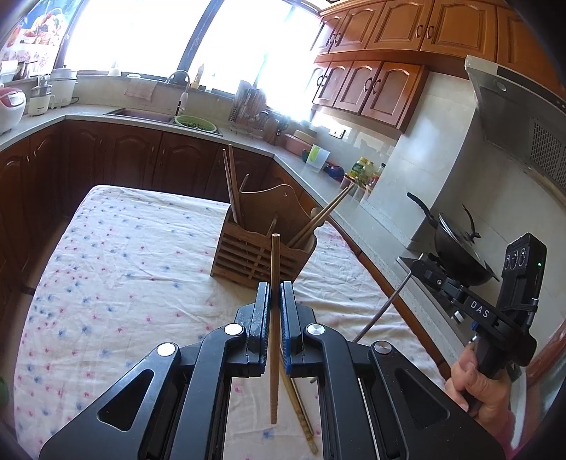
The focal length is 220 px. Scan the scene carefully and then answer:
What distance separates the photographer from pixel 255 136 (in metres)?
1.615

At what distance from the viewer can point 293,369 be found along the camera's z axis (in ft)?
0.205

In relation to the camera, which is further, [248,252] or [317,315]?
[317,315]

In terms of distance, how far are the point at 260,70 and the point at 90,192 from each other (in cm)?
180.7

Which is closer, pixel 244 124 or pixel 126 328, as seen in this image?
pixel 126 328

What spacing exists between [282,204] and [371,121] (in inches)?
42.36

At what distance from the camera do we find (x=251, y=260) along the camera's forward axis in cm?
35.4

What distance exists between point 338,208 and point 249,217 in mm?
559

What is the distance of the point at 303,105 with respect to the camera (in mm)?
1805

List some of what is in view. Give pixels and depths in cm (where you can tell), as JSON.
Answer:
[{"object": "slatted wooden holder", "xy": [260, 252], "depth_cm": 34.4}, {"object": "wooden chopstick", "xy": [274, 318]}, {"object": "tablecloth", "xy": [123, 265], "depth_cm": 30.2}]

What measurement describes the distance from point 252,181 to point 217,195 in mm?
246

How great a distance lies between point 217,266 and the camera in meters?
0.367

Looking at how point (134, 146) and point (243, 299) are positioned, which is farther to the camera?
point (134, 146)

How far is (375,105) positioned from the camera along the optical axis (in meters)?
0.972

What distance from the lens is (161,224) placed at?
1.408 ft

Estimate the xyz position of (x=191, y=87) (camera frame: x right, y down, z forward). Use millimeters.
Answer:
(-627, -1121, 1332)

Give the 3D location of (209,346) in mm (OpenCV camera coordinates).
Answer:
(-21, 39, 65)

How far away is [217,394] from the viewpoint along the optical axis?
4.4 centimetres
